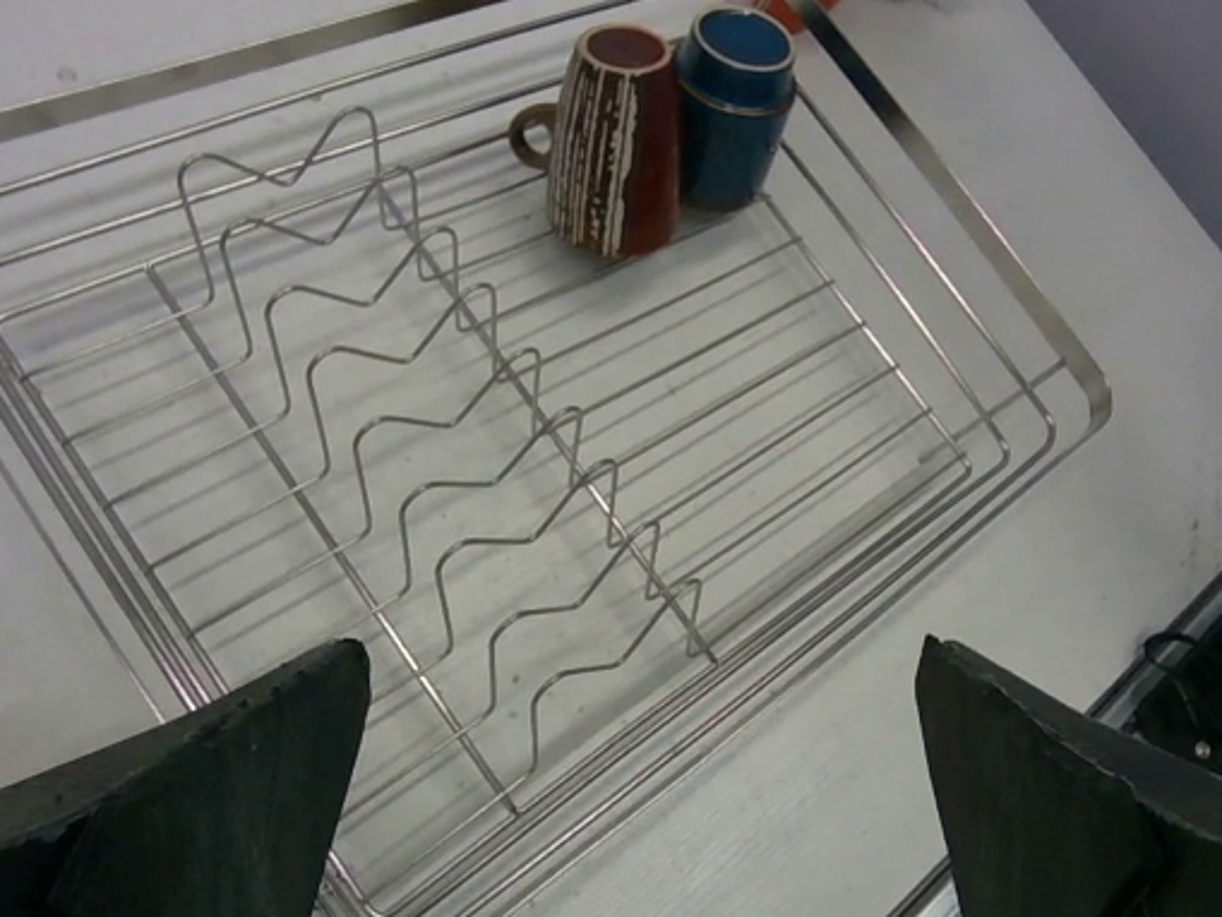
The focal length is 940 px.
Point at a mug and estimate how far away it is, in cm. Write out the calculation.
Position in the image: (613, 123)
Endpoints: (595, 30), (595, 253)
Span in the image = 253 − 30 = 223 px
True span ≈ 9.5 cm
Distance = focal length × true span / span in the image = 940 × 9.5 / 223 = 40.0 cm
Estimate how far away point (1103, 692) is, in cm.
51.7
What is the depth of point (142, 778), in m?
0.088
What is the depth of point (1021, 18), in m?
0.696
